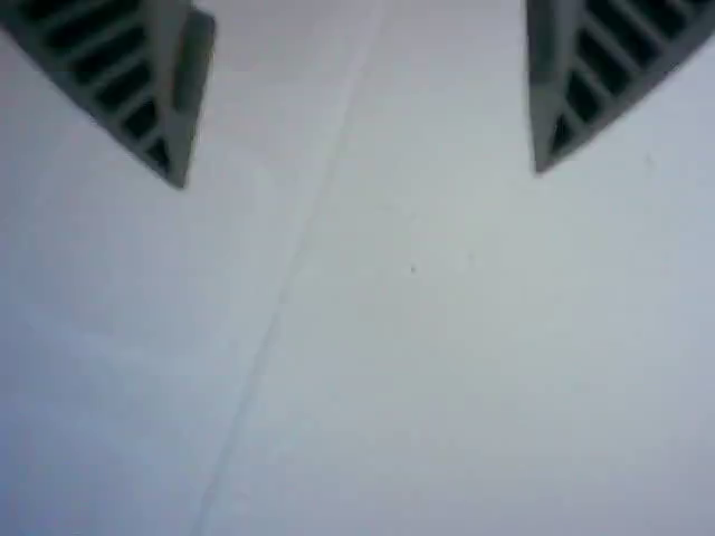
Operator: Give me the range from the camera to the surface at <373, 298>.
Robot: The surface at <373, 298> appears at a camera distance of 0.253 m.
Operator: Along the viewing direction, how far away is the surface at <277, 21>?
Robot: Looking through the camera, the surface at <277, 21> is about 0.239 m away.
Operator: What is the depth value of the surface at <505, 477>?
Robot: From the lens, the surface at <505, 477> is about 0.263 m away.
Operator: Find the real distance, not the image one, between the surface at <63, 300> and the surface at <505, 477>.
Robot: The surface at <63, 300> and the surface at <505, 477> sit about 0.244 m from each other.
